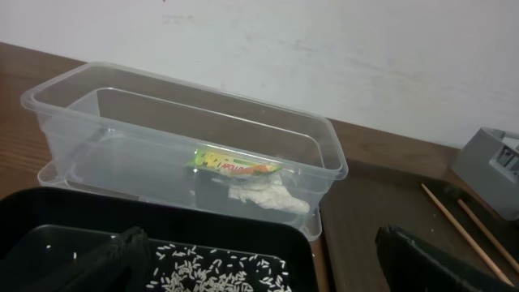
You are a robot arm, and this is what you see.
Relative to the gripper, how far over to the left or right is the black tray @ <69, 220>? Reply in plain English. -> Lining my fingers up with the black tray @ <69, 220> takes a sideways move of 18 centimetres to the left.
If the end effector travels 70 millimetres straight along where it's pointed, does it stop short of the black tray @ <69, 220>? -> yes
